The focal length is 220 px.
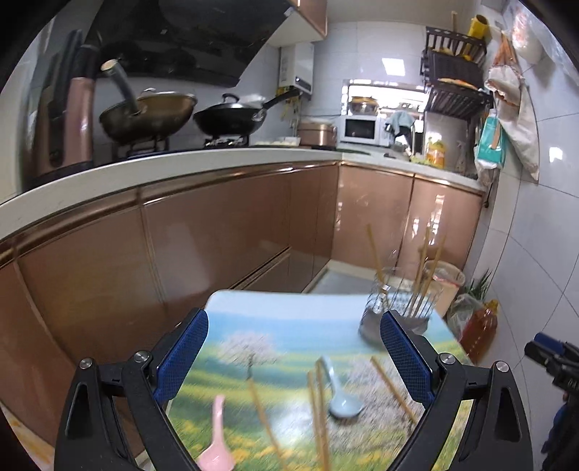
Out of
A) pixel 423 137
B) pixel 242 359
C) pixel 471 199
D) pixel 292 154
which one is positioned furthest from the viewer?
pixel 423 137

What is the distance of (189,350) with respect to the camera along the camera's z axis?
0.084 m

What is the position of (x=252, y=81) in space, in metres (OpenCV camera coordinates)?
(-0.274, -1.073, 1.144)

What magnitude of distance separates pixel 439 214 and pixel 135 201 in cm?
135.3

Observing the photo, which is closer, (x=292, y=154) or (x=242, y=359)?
(x=242, y=359)

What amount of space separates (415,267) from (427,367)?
54.92 inches

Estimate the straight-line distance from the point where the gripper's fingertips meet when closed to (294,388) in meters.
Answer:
0.278

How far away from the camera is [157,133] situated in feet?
1.599

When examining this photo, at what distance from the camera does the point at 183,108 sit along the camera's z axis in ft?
1.607

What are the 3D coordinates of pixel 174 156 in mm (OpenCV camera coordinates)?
(-224, -169, 351)

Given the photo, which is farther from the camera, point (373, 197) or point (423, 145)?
point (423, 145)

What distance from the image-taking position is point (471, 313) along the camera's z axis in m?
0.840

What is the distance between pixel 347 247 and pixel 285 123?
1.091 metres

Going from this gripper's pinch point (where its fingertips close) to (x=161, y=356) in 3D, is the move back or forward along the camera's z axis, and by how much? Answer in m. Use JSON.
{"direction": "back", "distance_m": 0.064}

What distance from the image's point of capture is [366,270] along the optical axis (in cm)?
143.5

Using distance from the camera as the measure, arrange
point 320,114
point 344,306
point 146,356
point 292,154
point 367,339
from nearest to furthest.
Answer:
1. point 146,356
2. point 367,339
3. point 344,306
4. point 292,154
5. point 320,114

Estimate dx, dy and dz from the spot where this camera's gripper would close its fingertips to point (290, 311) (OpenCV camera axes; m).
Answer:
(-0.008, 0.115, 0.371)

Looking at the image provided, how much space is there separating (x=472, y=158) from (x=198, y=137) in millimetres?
1755

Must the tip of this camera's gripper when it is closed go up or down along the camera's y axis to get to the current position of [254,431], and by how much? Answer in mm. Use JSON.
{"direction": "down", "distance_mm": 237}

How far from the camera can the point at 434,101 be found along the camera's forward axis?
3.352 ft

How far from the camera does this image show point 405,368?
0.077m

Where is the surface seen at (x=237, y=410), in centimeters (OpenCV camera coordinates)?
(-8.9, 25.5, 27.2)

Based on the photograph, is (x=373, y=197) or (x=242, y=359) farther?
(x=373, y=197)

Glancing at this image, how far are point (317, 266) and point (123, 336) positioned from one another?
1101 mm

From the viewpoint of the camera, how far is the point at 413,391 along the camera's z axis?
0.216 feet

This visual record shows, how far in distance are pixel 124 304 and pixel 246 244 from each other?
388 mm

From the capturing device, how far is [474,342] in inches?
28.19
